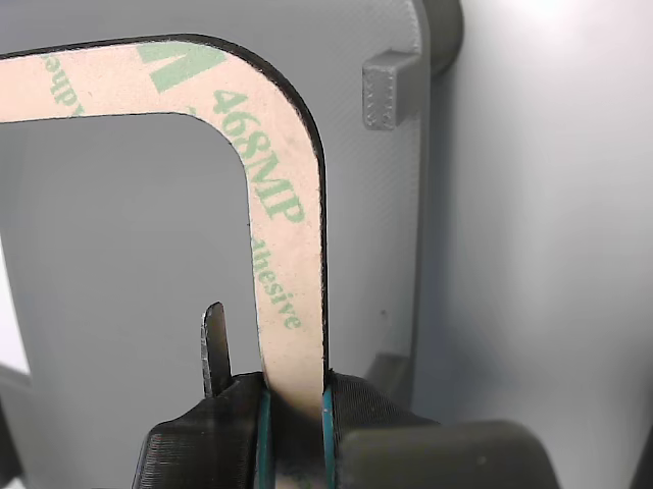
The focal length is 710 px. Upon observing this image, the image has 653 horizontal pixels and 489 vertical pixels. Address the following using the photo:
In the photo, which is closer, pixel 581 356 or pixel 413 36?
pixel 413 36

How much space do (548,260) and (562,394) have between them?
0.051m

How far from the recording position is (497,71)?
19.0 centimetres

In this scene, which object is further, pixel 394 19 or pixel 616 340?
pixel 616 340

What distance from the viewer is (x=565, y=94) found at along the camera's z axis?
186 millimetres

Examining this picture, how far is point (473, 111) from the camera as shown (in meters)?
0.198

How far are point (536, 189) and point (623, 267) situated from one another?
0.037 metres

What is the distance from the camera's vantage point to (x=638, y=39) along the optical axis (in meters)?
0.170

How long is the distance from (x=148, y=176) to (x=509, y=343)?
0.126m

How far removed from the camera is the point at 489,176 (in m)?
0.205

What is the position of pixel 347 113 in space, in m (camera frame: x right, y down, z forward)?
(0.002, -0.034, 0.158)

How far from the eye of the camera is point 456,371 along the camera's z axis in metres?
0.237

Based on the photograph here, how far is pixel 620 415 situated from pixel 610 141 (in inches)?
3.83

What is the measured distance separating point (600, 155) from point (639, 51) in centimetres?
3.5

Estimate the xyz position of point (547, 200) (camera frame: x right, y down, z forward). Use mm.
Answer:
(62, -18, 201)

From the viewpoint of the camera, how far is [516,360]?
227 mm

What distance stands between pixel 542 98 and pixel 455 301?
73 millimetres

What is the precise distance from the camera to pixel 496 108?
195 mm

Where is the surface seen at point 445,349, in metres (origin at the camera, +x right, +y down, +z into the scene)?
(0.036, 0.030, 0.235)

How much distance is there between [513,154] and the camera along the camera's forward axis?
0.199 meters

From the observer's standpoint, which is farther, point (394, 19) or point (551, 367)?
point (551, 367)
